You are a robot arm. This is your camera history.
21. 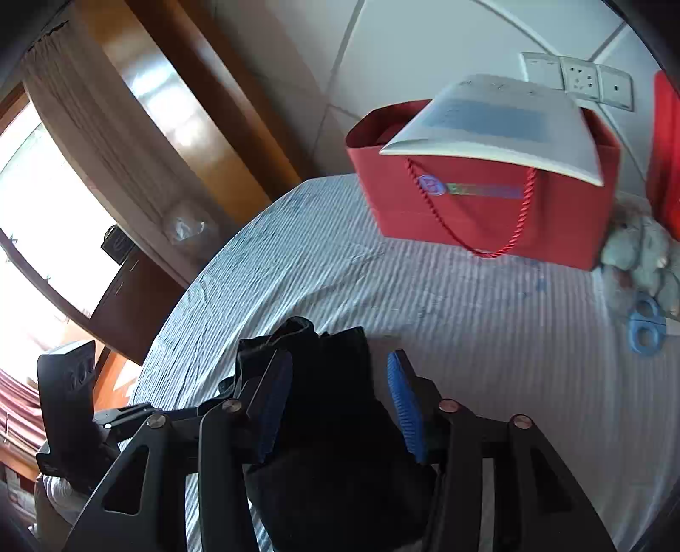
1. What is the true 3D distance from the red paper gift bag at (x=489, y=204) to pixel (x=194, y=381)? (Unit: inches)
around 17.5 inches
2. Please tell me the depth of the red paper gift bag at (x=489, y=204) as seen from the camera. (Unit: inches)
around 7.7 inches
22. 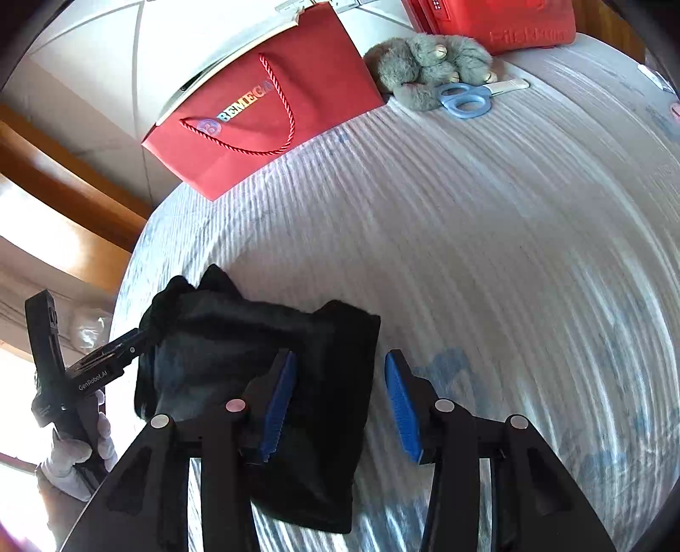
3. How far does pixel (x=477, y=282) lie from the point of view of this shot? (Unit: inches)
around 5.9 inches
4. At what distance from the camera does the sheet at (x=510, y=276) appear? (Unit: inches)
around 5.6 inches
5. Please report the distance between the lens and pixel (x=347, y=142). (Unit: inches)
around 10.1 inches
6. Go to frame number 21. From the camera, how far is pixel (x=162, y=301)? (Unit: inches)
around 46.1 inches
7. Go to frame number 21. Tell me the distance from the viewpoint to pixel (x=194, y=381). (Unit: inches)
around 13.6 inches
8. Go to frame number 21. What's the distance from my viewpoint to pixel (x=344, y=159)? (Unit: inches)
around 27.8 inches
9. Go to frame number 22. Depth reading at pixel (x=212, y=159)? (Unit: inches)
around 10.7 inches
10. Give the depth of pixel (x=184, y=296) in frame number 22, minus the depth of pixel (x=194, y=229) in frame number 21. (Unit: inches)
-35.9 inches
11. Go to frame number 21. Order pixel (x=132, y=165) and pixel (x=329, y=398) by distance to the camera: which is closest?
pixel (x=329, y=398)
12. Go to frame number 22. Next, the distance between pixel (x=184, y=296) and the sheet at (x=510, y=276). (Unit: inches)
around 11.1 inches
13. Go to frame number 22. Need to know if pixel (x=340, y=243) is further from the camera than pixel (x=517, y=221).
yes
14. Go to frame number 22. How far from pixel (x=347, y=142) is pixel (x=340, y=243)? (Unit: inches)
around 5.2 inches
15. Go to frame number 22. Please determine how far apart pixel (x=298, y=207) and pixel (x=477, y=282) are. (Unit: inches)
around 6.9 inches
